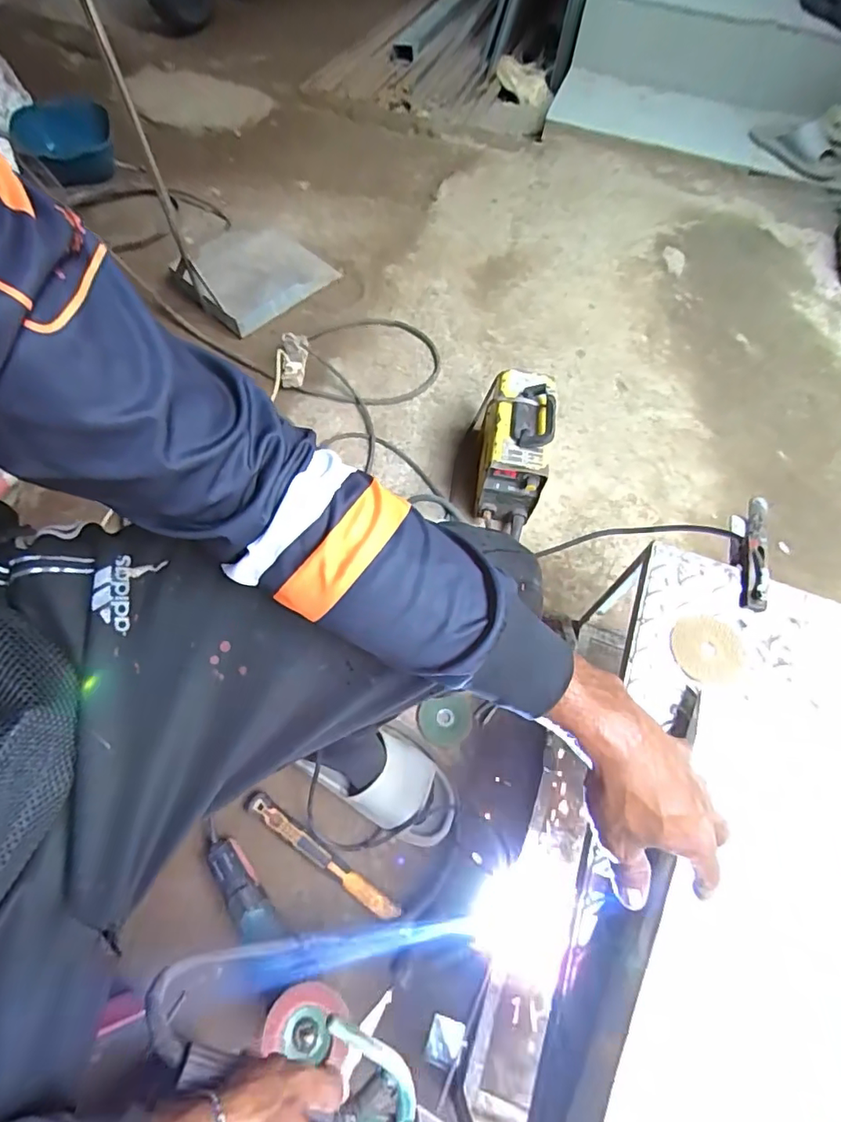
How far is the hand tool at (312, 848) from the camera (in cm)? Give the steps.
Opposite edges: (248, 796), (394, 918)
True span across the view ≈ 26.6 cm
Apparent span = √((394 − 248)² + (918 − 796)²) = 190 px
Focal length ≈ 530 px
Distance from the camera = focal length × true span ÷ apparent span = 530 × 26.6 ÷ 190 = 74.2 cm
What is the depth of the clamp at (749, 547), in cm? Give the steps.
Opposite edges: (753, 497), (756, 612)
True span across the view ≈ 15.0 cm
Apparent span = √((756 − 753)² + (612 − 497)²) = 115 px
Distance from the camera = focal length × true span ÷ apparent span = 530 × 15.0 ÷ 115 = 69.1 cm
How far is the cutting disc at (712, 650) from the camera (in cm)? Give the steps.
Opposite edges: (671, 650), (744, 650)
True span across the view ≈ 8.5 cm
Apparent span = 744 − 671 = 73 px
Distance from the camera = focal length × true span ÷ apparent span = 530 × 8.5 ÷ 73 = 61.7 cm
